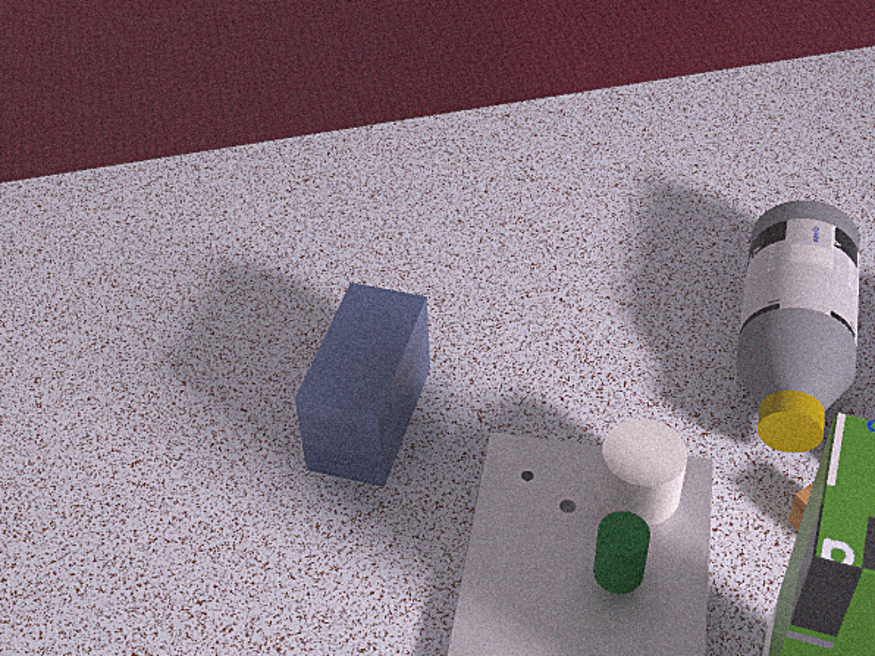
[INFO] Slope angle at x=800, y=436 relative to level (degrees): 90 degrees
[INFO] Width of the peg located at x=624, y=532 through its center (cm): 2.2cm
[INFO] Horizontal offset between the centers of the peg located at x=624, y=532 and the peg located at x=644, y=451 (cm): 4.5cm
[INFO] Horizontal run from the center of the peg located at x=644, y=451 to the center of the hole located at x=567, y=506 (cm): 3.4cm
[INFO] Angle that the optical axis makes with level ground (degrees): 47 degrees
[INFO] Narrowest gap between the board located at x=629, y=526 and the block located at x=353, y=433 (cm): 4.2cm
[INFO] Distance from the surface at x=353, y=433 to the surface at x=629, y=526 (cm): 13.3cm
